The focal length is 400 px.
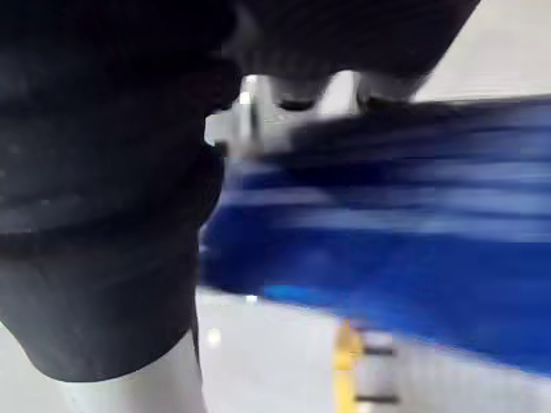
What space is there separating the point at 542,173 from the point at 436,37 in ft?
0.129

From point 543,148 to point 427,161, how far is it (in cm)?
2.6

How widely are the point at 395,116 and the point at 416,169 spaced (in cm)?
2.1

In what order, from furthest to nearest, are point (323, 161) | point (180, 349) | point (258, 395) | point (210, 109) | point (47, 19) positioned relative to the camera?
point (258, 395) > point (323, 161) > point (180, 349) > point (210, 109) > point (47, 19)

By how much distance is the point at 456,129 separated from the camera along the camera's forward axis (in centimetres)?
11.6

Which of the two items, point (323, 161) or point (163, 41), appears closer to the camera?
point (163, 41)

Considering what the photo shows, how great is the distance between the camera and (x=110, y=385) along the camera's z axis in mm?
87

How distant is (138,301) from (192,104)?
0.038 metres

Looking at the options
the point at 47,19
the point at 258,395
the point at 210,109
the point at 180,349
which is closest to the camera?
the point at 47,19

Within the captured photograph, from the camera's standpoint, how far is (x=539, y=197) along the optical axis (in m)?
0.090

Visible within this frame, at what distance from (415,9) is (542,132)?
5.0 centimetres

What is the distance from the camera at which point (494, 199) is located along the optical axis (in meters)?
0.095

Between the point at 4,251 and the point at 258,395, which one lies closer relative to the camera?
the point at 4,251

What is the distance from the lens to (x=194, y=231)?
7.0 centimetres

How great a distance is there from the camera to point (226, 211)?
4.58 inches

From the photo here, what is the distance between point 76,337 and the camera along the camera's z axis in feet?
0.249

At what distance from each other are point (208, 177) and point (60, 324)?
0.039m

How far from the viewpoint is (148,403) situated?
9.3 cm

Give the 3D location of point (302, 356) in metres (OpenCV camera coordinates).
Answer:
(0.031, 0.174, 0.454)

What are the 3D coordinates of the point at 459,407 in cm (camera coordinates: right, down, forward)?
(19.2, 21.1, 41.7)

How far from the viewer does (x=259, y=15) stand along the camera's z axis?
0.070 m

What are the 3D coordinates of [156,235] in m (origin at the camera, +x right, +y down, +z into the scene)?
(-0.019, 0.005, 0.063)

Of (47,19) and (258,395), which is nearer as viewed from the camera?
(47,19)
